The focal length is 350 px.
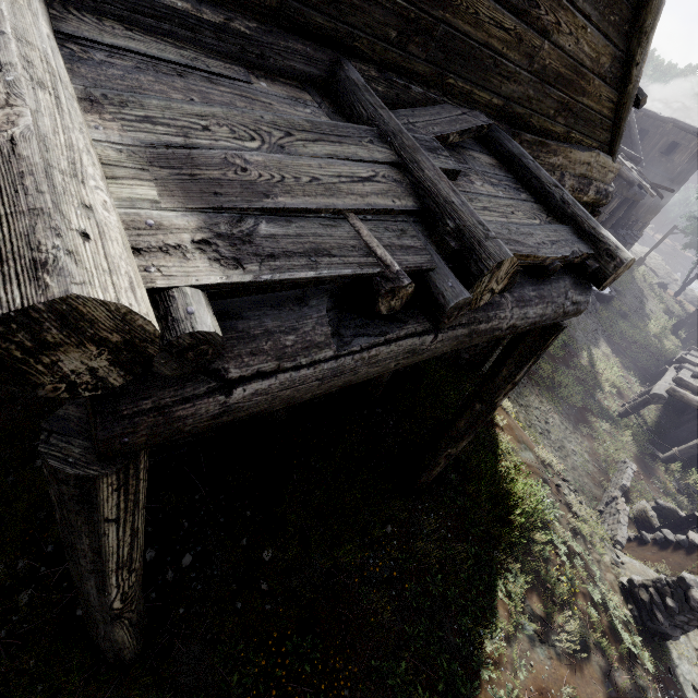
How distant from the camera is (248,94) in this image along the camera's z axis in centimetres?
232

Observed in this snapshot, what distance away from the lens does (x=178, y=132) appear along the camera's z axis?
1755mm

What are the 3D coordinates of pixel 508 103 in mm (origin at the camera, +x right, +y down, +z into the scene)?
(1964, -3022, 4289)

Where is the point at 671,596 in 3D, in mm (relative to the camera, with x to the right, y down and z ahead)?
(5465, 4189, 5918)

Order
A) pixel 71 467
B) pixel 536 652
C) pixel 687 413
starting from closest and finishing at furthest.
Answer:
pixel 71 467
pixel 536 652
pixel 687 413

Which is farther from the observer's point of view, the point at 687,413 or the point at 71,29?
the point at 687,413

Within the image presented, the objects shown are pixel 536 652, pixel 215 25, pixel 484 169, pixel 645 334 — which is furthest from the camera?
pixel 645 334

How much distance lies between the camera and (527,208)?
3525 millimetres

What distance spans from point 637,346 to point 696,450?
417 inches

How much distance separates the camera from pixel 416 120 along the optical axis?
318 cm

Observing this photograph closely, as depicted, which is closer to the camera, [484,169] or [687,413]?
[484,169]

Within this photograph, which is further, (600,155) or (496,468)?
(496,468)

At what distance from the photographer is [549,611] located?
18.5 feet

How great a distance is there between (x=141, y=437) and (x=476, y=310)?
2196 mm

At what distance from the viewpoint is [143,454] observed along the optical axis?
1.68m

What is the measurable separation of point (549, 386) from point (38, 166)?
16880mm

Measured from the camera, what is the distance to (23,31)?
146 cm

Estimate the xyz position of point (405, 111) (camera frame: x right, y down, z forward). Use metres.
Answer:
(0.52, -2.18, 3.21)

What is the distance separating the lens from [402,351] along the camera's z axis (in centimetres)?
216

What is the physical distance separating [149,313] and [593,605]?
8.39m

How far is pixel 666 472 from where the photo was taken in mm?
14562

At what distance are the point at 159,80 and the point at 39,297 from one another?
177cm

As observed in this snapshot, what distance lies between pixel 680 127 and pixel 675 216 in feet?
163
